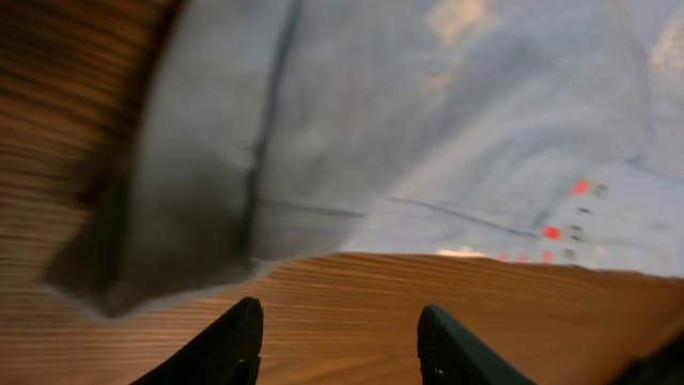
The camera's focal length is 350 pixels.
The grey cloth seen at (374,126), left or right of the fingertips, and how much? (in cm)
1.3 centimeters to the right.
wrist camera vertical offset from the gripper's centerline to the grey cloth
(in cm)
Should be 3.6 centimeters up.
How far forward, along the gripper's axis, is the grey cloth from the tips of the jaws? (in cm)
Approximately 6.3 centimeters.
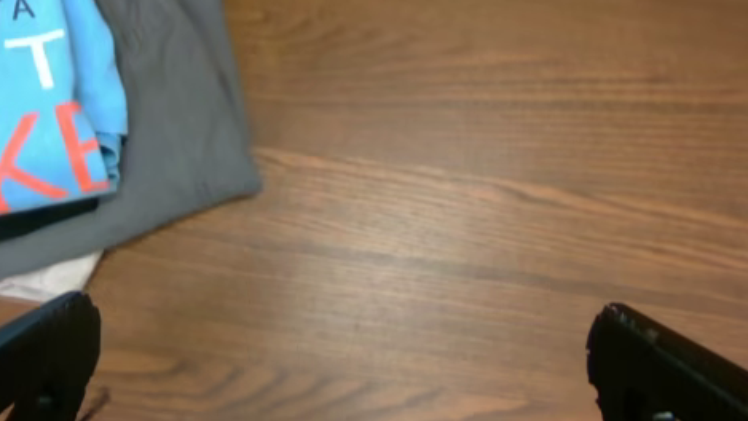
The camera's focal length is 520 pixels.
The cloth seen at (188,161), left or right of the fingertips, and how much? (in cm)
10.7 centimeters to the left.
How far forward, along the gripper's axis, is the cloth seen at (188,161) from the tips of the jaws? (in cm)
Approximately 23.6 centimeters.
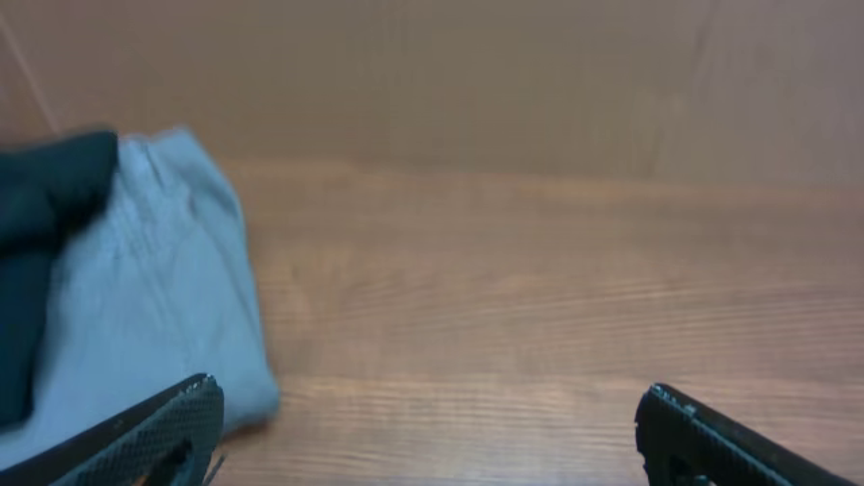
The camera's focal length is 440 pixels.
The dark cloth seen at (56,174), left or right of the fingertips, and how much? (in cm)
23.2 centimeters to the left.
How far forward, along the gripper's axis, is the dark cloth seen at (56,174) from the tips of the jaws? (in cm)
Approximately 18.7 centimeters.
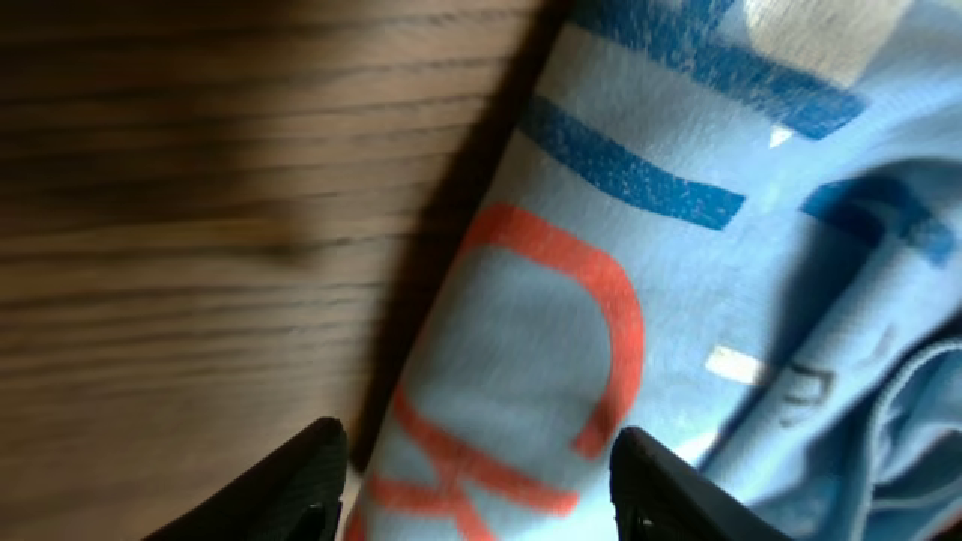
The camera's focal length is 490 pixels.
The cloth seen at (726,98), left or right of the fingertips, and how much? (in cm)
4.4 centimeters to the right.
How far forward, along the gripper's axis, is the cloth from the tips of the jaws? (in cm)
Approximately 2.0 centimeters.
